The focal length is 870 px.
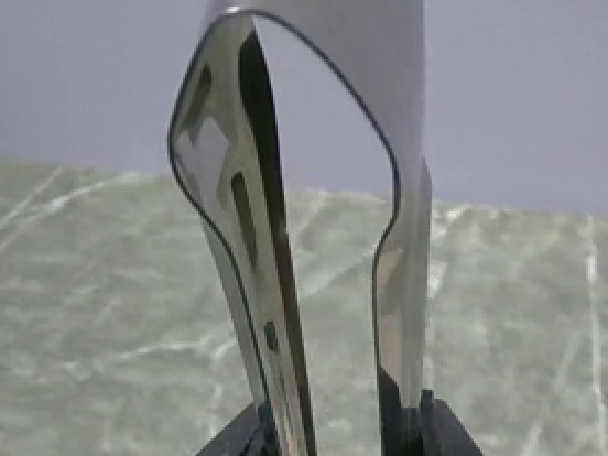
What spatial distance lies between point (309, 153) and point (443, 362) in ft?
0.647

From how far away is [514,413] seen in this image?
47.8 centimetres

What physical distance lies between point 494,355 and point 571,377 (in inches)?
1.87

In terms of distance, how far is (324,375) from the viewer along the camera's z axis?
52.5 cm

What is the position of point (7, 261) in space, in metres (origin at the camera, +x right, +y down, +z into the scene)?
(-0.217, 0.026, 0.658)

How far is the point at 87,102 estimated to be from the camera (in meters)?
0.685

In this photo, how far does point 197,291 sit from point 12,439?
0.150 meters

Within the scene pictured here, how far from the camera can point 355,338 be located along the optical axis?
0.541 m

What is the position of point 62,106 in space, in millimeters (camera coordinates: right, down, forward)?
(-184, -92, 696)

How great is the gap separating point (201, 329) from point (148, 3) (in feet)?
0.715

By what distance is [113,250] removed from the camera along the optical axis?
64.4cm

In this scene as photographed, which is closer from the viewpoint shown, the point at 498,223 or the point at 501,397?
the point at 501,397

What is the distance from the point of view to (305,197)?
0.644 metres

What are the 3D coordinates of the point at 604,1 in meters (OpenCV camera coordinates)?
(0.167, -0.126, 0.481)

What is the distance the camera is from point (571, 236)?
56.6cm

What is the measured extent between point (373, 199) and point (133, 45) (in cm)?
19.8

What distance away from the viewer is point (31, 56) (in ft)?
2.207

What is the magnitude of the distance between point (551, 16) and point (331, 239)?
20.9 cm

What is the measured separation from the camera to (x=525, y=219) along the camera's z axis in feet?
1.917
